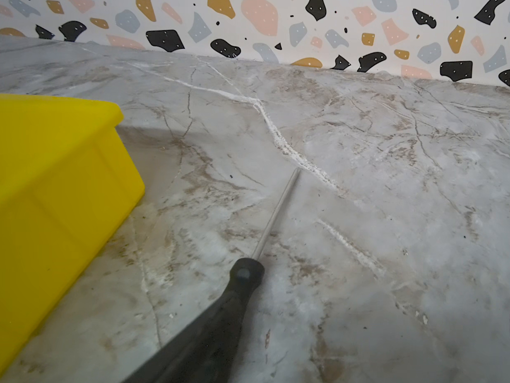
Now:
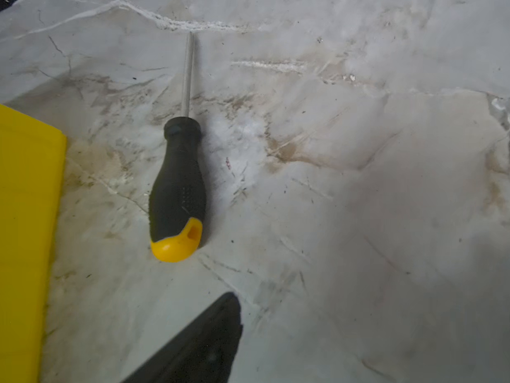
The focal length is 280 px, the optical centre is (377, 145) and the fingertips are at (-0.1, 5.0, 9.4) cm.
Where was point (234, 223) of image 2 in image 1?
out of view
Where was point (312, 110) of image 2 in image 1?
[374, 332]
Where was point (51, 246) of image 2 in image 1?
[47, 313]
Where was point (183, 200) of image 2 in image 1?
[206, 362]
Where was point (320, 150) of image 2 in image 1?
out of view
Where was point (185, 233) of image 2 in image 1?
out of view
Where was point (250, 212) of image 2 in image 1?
out of view
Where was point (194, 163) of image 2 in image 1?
[241, 318]
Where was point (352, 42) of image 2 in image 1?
[435, 276]
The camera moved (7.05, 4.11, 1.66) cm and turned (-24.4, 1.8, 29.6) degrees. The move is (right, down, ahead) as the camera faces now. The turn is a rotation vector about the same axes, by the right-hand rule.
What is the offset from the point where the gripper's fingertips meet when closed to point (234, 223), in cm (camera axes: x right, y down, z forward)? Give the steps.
Match in image 1: out of view, so can't triangulate
Depth ≈ 16.7 cm
Right of the camera ≈ -8.5 cm
Down from the camera ≈ 4.4 cm
Offset = (right, down, depth) − fingertips = (-8.5, 4.4, 16.7) − (-0.1, 5.0, 9.4) = (-8.4, -0.6, 7.3) cm
If I closed now, would that point be between the fingertips? no
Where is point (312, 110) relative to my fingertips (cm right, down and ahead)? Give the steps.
Match in image 1: (374, 332)
Lens distortion: small
Without the rotation = (374, 332) rotated by (24.4, -1.8, -29.6) degrees = (418, 179)
Disparity in x = 418 − 312 = 106 px
Pixels from centre = 418 − 377 = 41 px
Depth = (focal length × move right − pixels from centre × move ahead) / disparity = (280 × 7.05 − 41 × 1.66) / 106 = (1974 − 68.06) / 106 = 1905.94 / 106 = 18.0 cm
Right of the camera = (x − centre x) × depth / focal length = (312 − 377) × 18.0 / 280 = -4.2 cm
Down from the camera = (y − centre y) × depth / focal length = (110 − 145) × 18.0 / 280 = -2.2 cm
Offset = (right, down, depth) − fingertips = (-4.2, -2.2, 18.0) − (-0.1, 5.0, 9.4) = (-4.1, -7.2, 8.6) cm
If I closed now, would that point be between the fingertips? no
